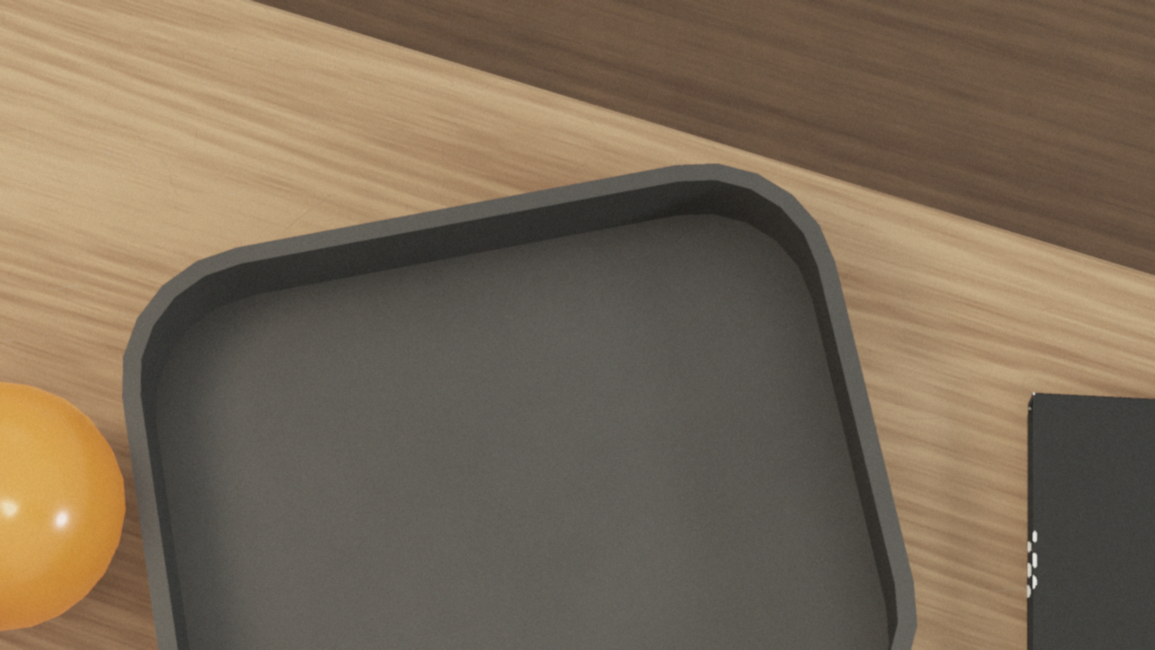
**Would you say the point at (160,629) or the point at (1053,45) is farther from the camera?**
The farther one is the point at (1053,45).

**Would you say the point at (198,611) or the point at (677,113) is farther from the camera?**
The farther one is the point at (677,113).

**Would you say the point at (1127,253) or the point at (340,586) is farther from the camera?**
The farther one is the point at (1127,253).

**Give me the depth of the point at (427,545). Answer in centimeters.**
83.7 cm.

